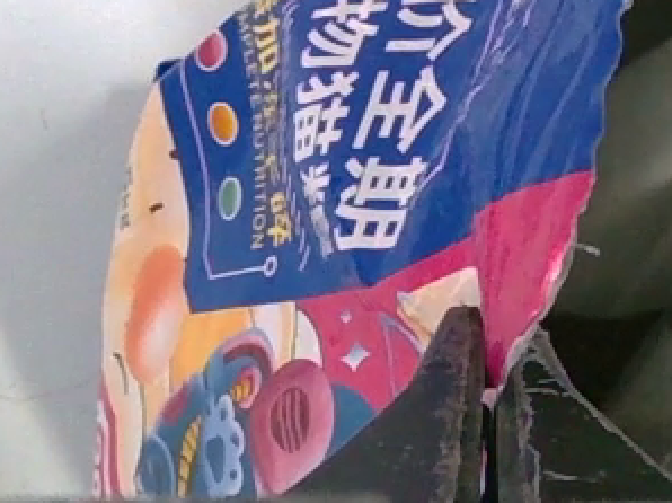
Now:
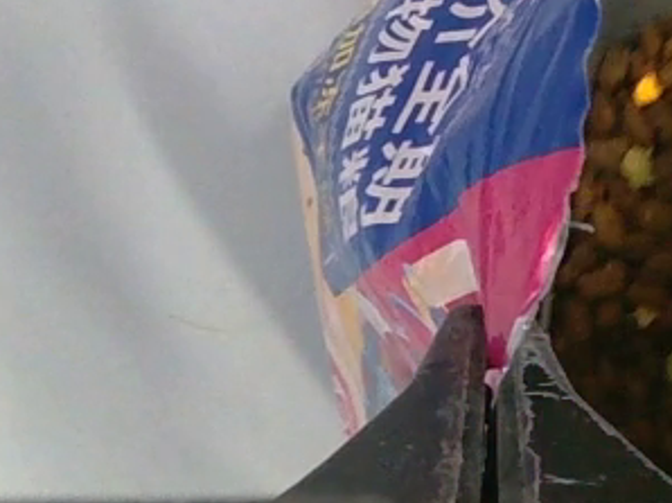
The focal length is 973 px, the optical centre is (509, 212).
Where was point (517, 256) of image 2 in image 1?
moved
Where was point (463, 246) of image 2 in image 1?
moved
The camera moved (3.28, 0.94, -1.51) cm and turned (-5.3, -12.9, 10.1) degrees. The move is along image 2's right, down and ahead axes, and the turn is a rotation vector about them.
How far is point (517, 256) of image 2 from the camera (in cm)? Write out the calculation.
Same point in image 1: it moved, so can't triangulate
Estimated depth ~ 12.8 cm
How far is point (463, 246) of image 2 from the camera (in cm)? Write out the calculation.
Same point in image 1: it moved, so can't triangulate
Estimated depth ~ 14.1 cm
